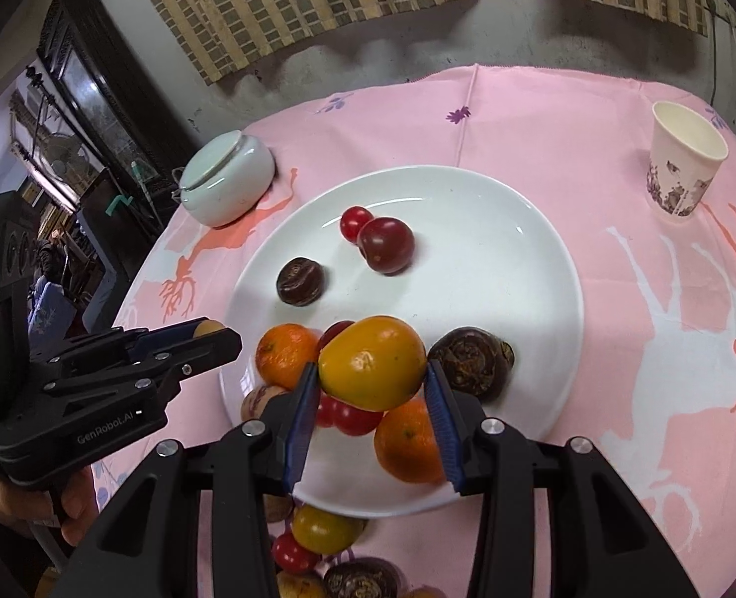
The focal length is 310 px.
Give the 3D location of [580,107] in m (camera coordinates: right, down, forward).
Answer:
(0.237, -0.214, 0.230)

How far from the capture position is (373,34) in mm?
625

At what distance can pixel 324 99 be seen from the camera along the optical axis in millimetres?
445

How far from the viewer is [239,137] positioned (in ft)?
1.047

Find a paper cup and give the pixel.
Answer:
[682,165]

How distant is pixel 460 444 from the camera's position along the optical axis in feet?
0.233

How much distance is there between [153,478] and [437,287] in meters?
0.193

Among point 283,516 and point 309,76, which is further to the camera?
point 309,76

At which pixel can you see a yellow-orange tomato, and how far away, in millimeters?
[373,360], 109 millimeters

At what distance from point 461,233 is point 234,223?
11.38 inches

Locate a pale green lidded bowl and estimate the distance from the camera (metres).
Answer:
(227, 183), 0.317 metres

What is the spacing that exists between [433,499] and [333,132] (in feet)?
1.294

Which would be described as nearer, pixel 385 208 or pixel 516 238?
pixel 516 238

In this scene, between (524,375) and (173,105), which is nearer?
(524,375)

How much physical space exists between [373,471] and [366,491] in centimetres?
1.5

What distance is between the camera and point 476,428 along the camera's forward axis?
7.5 cm

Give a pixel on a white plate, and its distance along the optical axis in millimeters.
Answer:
[528, 246], 181 millimeters

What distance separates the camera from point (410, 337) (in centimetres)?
11.6

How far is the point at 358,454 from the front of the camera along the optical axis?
17.0cm

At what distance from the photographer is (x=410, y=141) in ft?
0.965

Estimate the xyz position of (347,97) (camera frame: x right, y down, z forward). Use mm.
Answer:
(-35, -323, 415)
